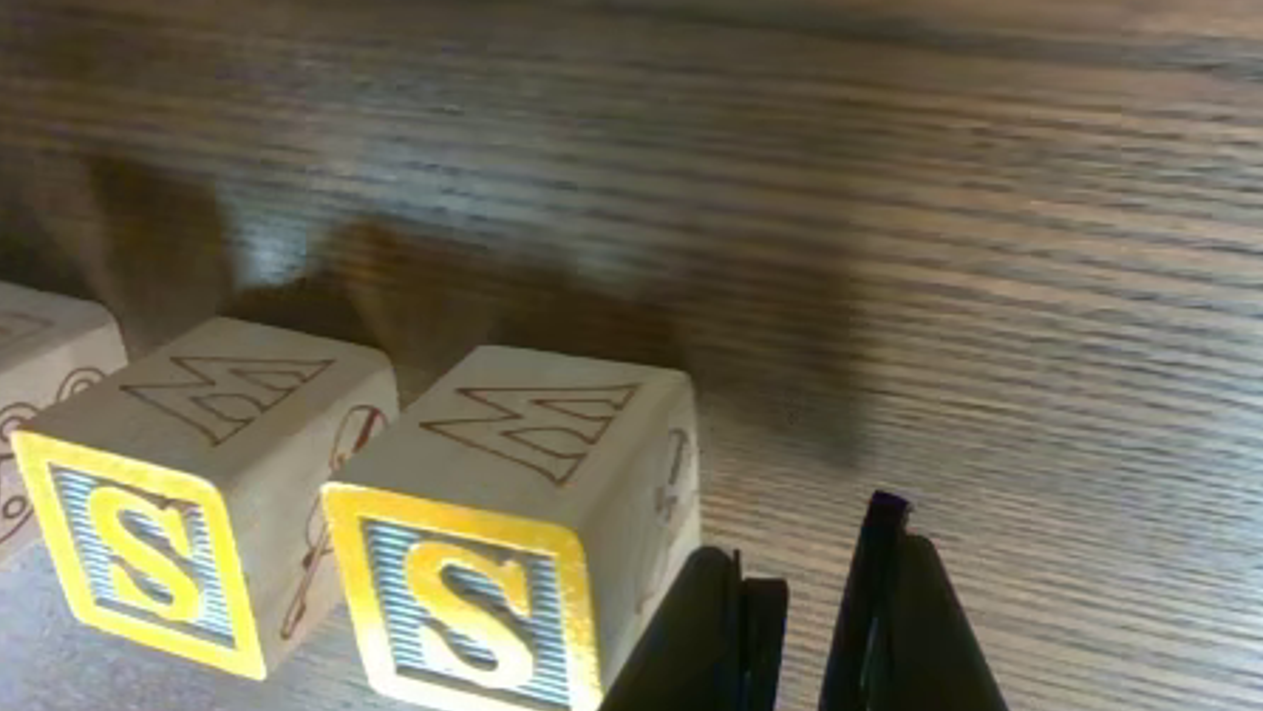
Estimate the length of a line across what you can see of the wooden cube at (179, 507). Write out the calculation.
Real size ≈ 4.2 cm
Opposite edges: (137, 642), (239, 321)
Size in pixels = √((239 - 137)² + (642 - 321)²) = 337 px
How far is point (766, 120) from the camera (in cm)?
9.7
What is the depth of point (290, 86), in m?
0.11
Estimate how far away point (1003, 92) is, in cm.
8.9
